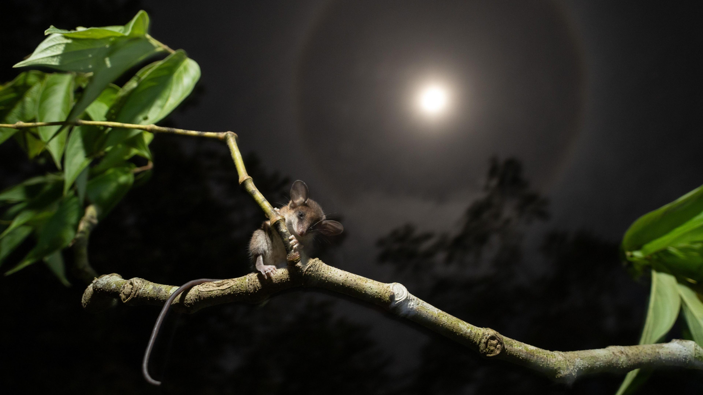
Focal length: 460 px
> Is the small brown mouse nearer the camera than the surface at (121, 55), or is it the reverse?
the surface at (121, 55)
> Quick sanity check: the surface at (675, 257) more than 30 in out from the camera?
no
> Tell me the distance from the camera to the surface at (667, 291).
13.1 in
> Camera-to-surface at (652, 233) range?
14.0 in
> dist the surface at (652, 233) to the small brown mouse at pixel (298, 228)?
10.8 in
